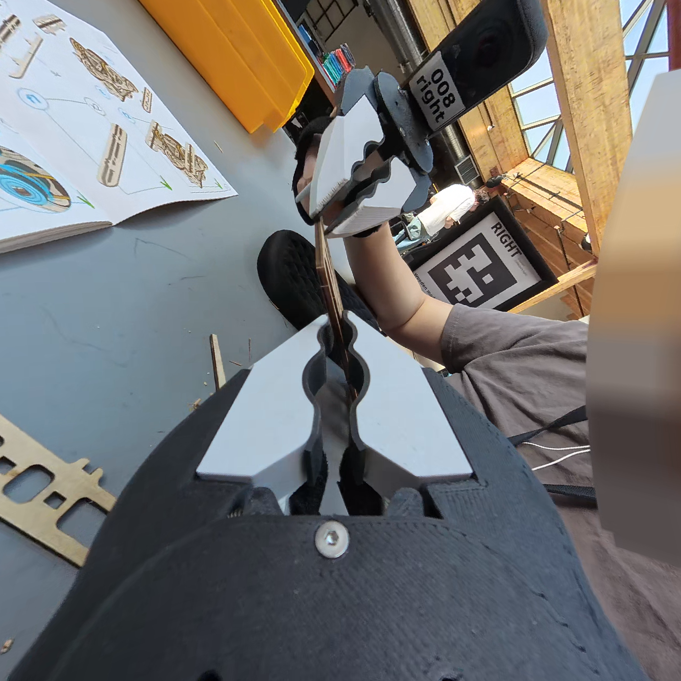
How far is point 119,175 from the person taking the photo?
0.508 ft

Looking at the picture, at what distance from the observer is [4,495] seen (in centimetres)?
7.7

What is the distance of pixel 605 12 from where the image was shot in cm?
274.6

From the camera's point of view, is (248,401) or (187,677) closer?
(187,677)

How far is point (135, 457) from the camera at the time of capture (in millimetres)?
107

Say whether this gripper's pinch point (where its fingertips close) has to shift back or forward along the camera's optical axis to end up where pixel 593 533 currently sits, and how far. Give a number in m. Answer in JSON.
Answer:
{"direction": "forward", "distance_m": 0.084}

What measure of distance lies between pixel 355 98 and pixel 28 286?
18.6 cm

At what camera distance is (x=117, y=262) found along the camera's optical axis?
0.455 feet

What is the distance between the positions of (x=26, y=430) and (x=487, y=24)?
289 millimetres

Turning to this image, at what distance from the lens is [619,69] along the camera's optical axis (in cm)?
295.8

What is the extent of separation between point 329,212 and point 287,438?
0.18m

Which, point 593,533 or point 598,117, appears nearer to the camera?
point 593,533

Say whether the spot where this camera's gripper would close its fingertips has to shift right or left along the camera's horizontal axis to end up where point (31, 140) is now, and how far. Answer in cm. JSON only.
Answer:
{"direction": "left", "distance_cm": 13.9}

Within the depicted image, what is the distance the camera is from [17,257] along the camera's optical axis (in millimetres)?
107

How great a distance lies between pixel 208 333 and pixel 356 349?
0.10 meters

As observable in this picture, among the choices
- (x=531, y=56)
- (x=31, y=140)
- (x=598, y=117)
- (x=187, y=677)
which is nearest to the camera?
(x=187, y=677)

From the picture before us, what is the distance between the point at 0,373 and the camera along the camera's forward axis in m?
0.09

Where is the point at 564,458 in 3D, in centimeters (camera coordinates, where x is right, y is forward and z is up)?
(22.0, 28.1, -11.6)

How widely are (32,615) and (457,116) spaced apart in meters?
0.32

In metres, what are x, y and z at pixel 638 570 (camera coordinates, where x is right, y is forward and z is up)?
(0.223, 0.214, -0.172)

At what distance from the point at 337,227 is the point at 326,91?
5.139 ft

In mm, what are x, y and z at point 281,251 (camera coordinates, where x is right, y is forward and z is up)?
(-52, 252, 78)

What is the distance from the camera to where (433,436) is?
7.2cm

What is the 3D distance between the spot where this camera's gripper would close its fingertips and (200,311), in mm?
82

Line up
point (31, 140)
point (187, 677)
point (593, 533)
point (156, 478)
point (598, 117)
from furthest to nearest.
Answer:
point (598, 117), point (593, 533), point (31, 140), point (156, 478), point (187, 677)

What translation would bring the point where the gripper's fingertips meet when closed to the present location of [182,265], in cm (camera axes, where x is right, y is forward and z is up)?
(-9.5, 1.9, 3.1)

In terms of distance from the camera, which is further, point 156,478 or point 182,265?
point 182,265
